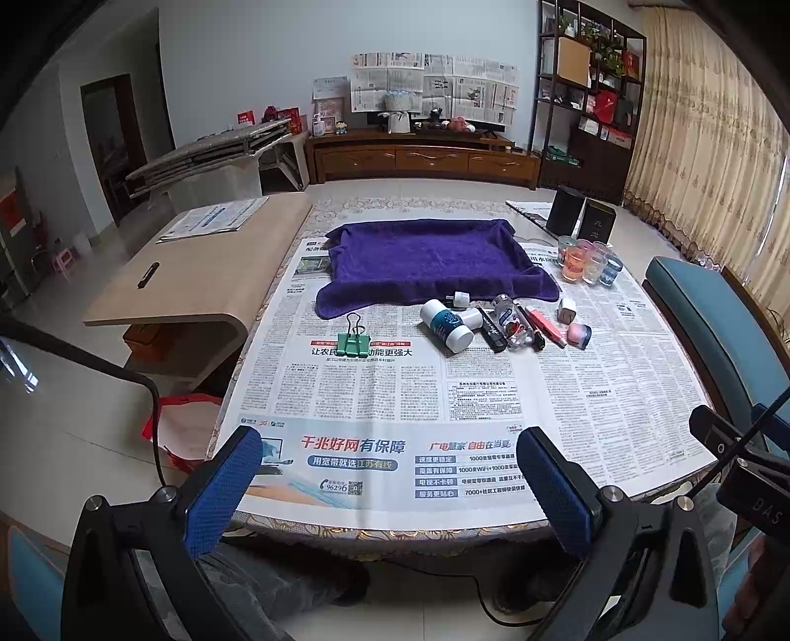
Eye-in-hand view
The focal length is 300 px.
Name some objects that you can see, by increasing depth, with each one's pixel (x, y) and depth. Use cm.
1. clear plastic bottle: [518, 333], 37.8 cm
2. black marker: [492, 335], 38.8 cm
3. green binder clip: [355, 342], 38.9 cm
4. pink pen: [551, 332], 39.2 cm
5. glass cup: [614, 265], 45.6 cm
6. glass cup: [572, 269], 48.0 cm
7. glass cup: [596, 261], 48.0 cm
8. purple towel: [414, 262], 51.4 cm
9. black speaker: [598, 220], 53.8 cm
10. black speaker: [568, 202], 54.9 cm
11. red paper bag: [186, 422], 56.1 cm
12. red paper bag: [295, 124], 178.6 cm
13. wooden tv cabinet: [369, 152], 189.2 cm

